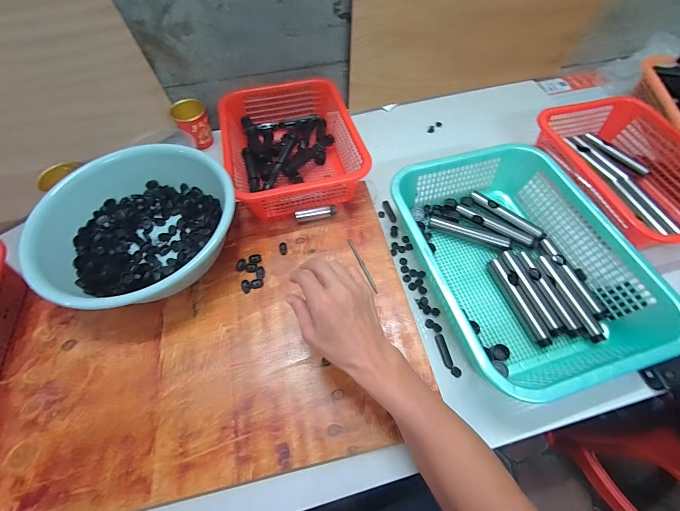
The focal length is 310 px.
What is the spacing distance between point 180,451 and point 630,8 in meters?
1.292

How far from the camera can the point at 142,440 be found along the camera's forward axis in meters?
0.397

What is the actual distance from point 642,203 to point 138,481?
93.5 centimetres

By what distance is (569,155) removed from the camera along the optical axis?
58.1 cm

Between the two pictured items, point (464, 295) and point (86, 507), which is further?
point (464, 295)

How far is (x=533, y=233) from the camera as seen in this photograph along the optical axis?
1.798ft

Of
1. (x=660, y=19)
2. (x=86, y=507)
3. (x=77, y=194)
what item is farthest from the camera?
(x=660, y=19)

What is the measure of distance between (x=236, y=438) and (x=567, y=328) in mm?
501

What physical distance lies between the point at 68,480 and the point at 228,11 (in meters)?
0.746

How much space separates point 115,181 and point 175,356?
33.5 centimetres

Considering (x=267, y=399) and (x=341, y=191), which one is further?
(x=341, y=191)

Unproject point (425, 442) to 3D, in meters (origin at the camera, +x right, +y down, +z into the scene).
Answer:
(0.090, 0.198, 0.324)

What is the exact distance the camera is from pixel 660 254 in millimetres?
596

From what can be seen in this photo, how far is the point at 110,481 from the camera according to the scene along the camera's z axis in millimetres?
376

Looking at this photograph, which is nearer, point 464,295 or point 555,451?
point 464,295

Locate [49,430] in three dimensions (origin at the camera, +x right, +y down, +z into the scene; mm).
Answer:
(-381, 230, 401)

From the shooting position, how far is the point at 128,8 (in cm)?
50.8

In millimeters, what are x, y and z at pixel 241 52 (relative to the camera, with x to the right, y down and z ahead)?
(-198, -405, 609)

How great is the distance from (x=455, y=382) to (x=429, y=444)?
15.0cm

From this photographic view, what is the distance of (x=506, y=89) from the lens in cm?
80.9

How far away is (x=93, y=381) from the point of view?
0.434m

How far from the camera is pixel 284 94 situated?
693mm

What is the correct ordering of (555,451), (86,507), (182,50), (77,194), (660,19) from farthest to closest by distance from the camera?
(555,451) > (660,19) > (182,50) > (77,194) > (86,507)
